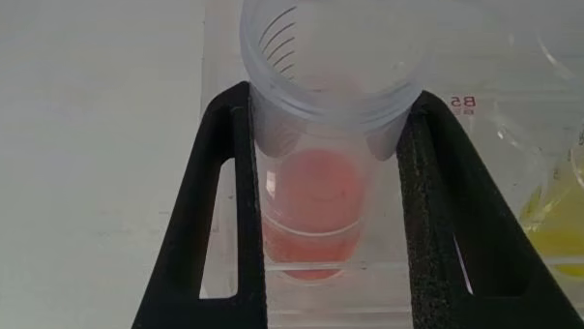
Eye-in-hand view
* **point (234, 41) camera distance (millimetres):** 253
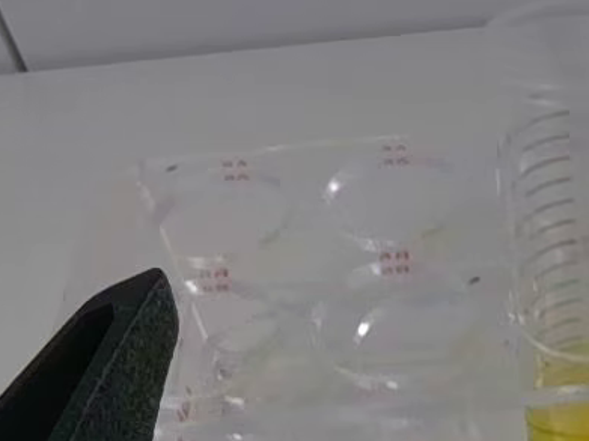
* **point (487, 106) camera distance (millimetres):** 362
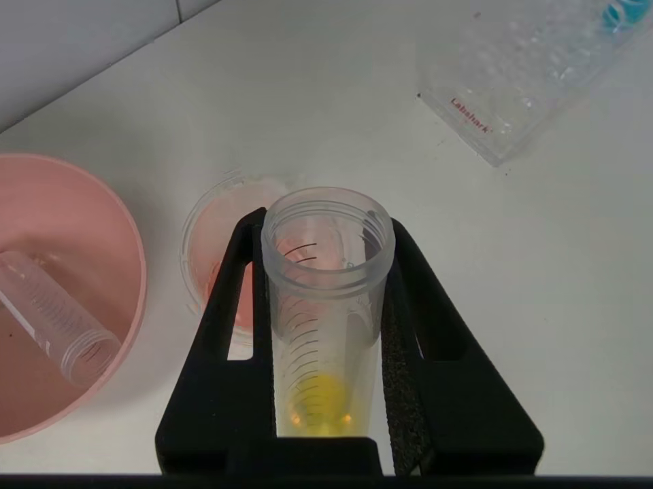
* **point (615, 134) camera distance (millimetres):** 395
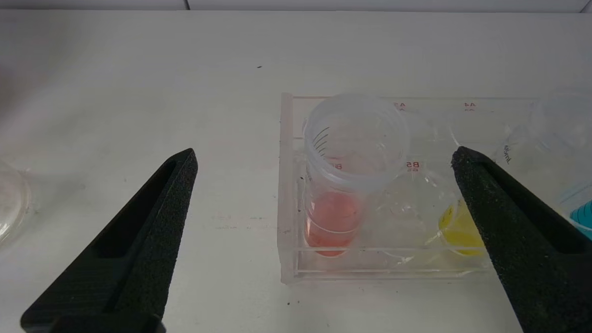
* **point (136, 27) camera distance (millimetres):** 315
